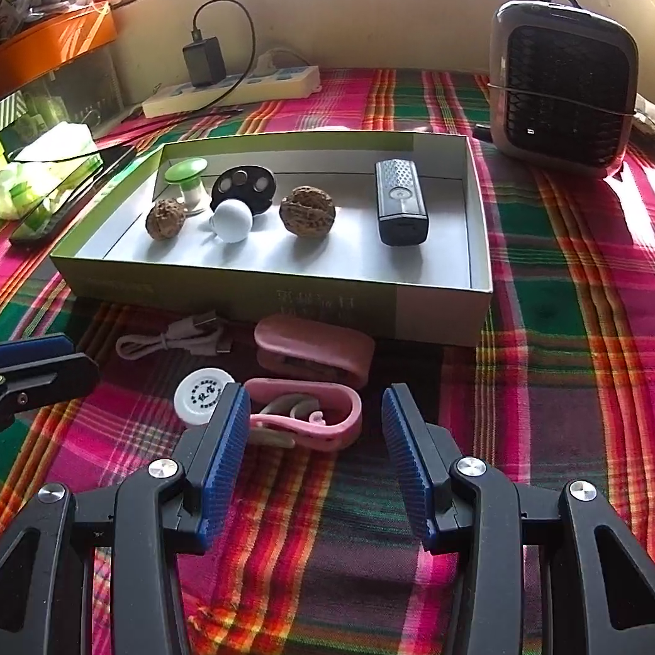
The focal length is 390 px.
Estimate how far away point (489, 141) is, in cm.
29.6
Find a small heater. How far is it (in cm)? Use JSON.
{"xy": [561, 63], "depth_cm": 18.9}
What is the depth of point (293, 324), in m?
0.155
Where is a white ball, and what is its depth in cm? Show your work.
Pixel: (233, 216)
Endpoints: (220, 238), (244, 203)
Span in the image = sqrt((244 - 220)^2 + (238 - 203)^2) = 42 px
True span ≈ 2.5 cm
Depth = focal length * true span / span in the image = 390 * 2.5 / 42 = 23.2 cm
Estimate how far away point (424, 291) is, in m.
0.142
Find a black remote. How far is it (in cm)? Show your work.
Pixel: (404, 221)
Endpoints: (377, 203), (423, 201)
Span in the image = sqrt((423 - 377)^2 + (203 - 201)^2) = 46 px
True span ≈ 2.5 cm
Depth = focal length * true span / span in the image = 390 * 2.5 / 46 = 21.2 cm
